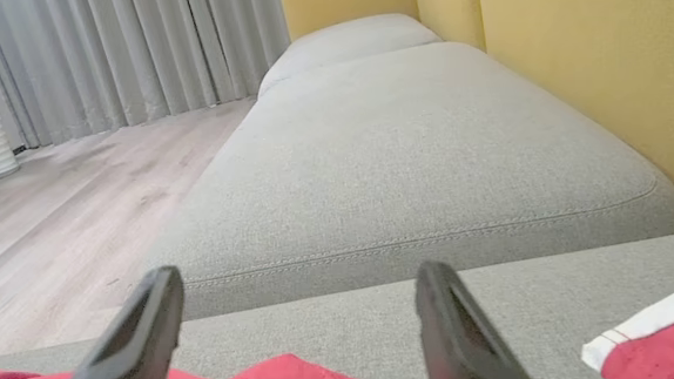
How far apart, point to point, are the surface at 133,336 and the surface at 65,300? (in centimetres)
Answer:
146.8 centimetres
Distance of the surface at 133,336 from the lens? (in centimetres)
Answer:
8.6 centimetres
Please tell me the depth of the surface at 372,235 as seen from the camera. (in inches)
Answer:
21.5 inches
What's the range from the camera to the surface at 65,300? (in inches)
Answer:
54.3 inches
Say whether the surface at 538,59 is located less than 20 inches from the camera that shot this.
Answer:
no
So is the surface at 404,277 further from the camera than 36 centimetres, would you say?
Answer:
yes
